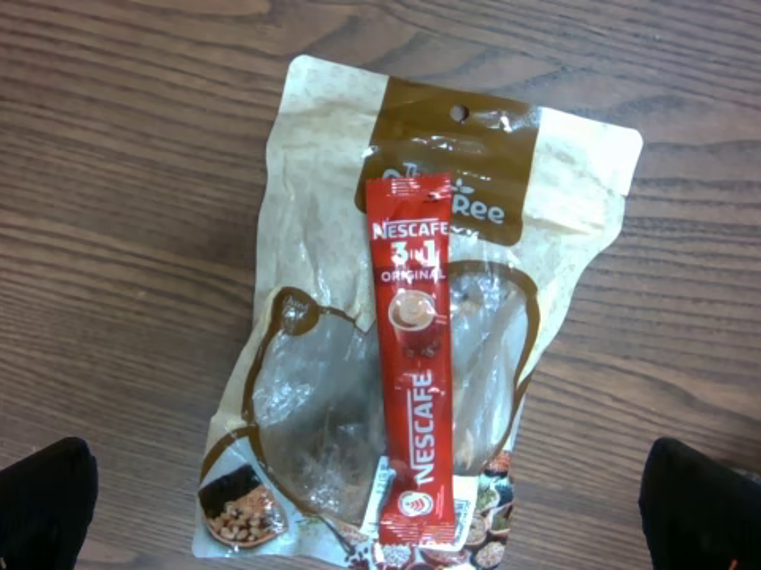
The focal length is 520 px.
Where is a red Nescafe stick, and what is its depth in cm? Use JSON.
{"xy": [406, 200], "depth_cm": 20.1}
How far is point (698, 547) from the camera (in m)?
0.073
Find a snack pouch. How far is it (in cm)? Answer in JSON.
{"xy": [536, 163], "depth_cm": 21.7}
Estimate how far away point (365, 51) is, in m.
0.225
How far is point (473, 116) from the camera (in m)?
0.218
